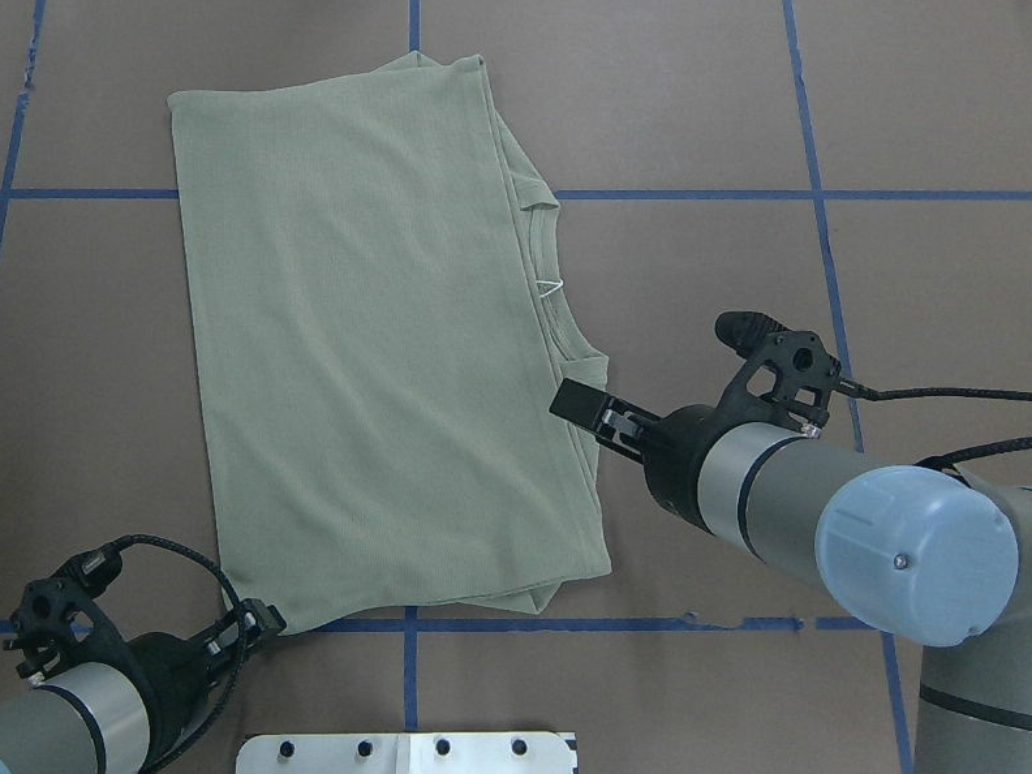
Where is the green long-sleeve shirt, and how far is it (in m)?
(386, 344), 0.832 m
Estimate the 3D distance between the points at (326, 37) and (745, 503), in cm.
67.9
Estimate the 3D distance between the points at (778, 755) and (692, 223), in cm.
47.0
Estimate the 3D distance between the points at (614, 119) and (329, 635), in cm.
56.4
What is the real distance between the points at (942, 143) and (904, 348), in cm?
23.4
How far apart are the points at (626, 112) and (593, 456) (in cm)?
35.8
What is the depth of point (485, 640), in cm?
75.5
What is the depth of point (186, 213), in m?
0.882
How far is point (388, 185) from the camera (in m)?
0.889
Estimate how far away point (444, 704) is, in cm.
73.6
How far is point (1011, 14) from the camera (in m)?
0.983
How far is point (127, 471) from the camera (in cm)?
79.9
